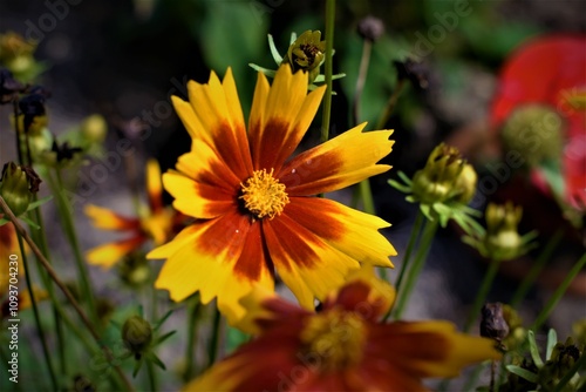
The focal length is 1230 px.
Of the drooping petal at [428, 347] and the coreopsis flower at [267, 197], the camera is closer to the drooping petal.
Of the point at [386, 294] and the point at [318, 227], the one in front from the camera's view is the point at [386, 294].
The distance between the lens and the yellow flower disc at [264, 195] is 9.3 inches.
